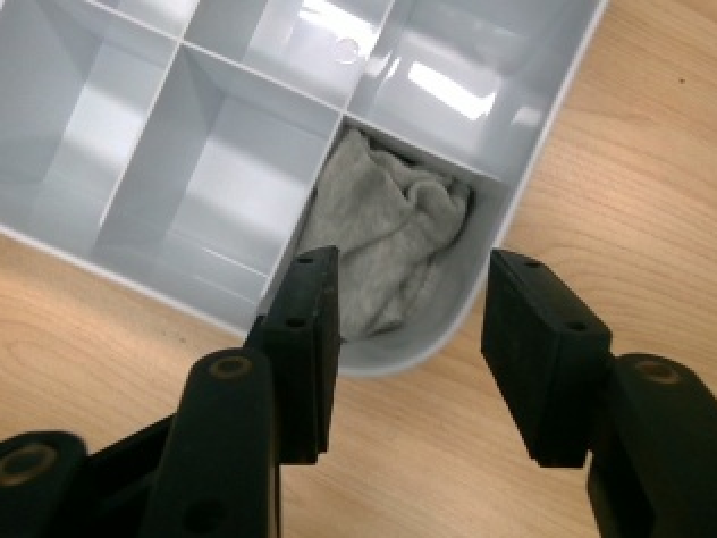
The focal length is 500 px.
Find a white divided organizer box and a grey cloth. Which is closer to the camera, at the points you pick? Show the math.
White divided organizer box: at (123, 128), depth ~ 22.6 cm
Grey cloth: at (391, 207), depth ~ 18.3 cm
Depths: 18.3 < 22.6
Answer: grey cloth
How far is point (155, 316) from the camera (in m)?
0.23
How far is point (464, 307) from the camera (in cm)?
14.8
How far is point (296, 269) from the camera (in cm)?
9.5
